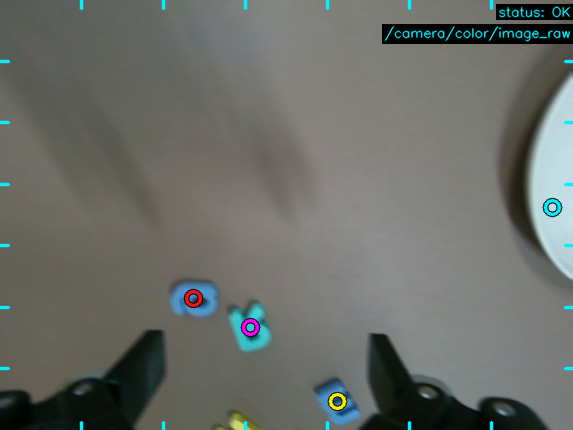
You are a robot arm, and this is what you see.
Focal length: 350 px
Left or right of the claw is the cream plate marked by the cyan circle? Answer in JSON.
{"estimate": "right"}
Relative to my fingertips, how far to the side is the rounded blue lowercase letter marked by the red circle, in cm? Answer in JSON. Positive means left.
{"left_cm": 6.1}
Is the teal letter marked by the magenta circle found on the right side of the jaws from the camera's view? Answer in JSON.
{"estimate": false}
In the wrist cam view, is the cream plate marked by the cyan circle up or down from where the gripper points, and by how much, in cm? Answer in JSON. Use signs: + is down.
{"down_cm": -6.3}
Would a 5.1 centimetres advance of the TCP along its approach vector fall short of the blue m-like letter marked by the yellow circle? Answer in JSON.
{"estimate": true}
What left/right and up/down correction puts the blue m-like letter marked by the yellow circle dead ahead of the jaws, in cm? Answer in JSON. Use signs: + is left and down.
{"left_cm": -5.1, "down_cm": 10.1}
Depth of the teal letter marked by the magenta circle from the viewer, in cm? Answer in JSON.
{"estimate_cm": 26.5}
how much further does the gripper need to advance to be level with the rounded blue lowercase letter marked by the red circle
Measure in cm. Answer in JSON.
{"estimate_cm": 9.5}
